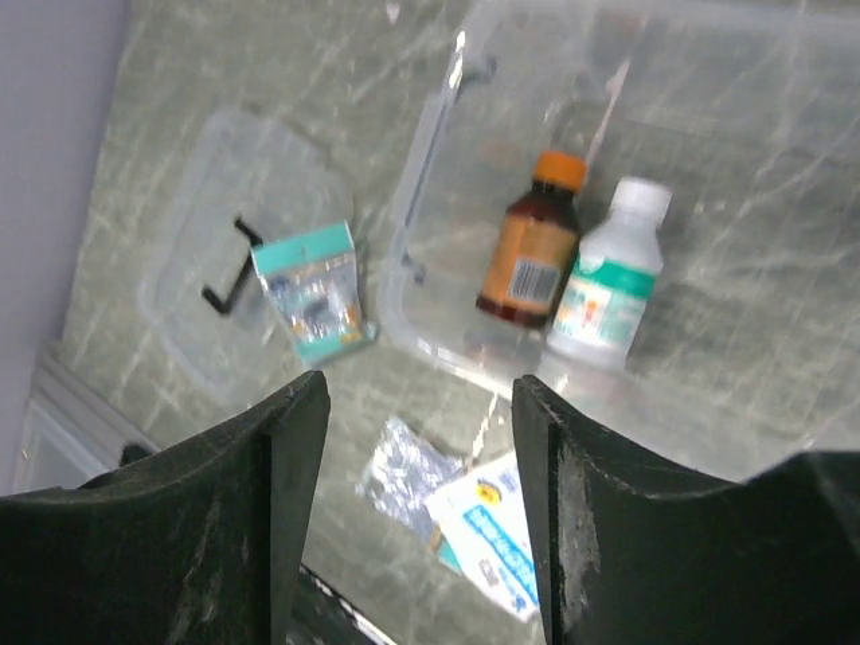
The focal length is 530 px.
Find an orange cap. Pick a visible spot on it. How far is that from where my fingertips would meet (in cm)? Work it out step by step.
Where the fingertips would meet: at (429, 378), depth ~ 14.9 cm
Orange cap: at (559, 168), depth ~ 29.4 cm
Forward = object depth - fingertip depth = 29.4 - 14.9 = 14.5 cm
Right of the fingertips ~ 7.0 cm
Down from the fingertips ~ -10.1 cm
Distance = sqrt(forward**2 + right**2 + down**2) = sqrt(14.5**2 + 7.0**2 + (-10.1)**2) = 19.0 cm
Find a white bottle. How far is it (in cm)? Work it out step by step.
Location: (620, 262)
Opposite edges: (584, 360), (647, 180)
Apparent size = sqrt((647 - 584)**2 + (360 - 180)**2) = 191 px
Physical size ~ 10.0 cm
Depth = focal length * physical size / apparent size = 530 * 10.0 / 191 = 27.7 cm
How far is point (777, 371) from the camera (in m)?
0.279
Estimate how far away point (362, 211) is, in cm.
40.2
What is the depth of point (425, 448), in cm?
36.7
